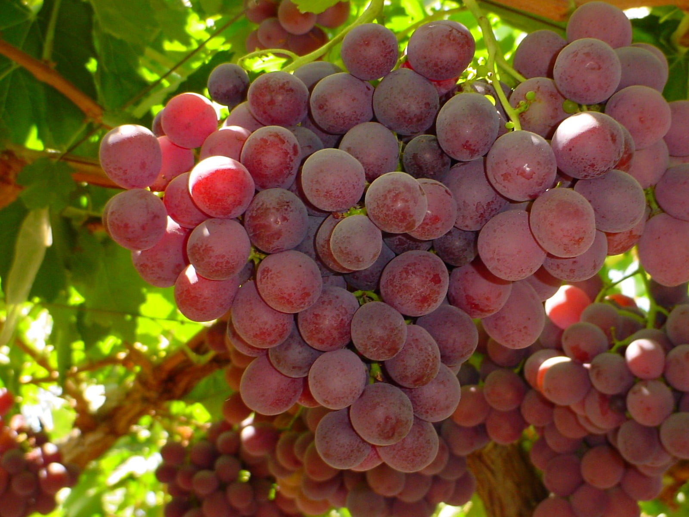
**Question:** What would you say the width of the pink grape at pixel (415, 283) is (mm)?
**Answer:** 23

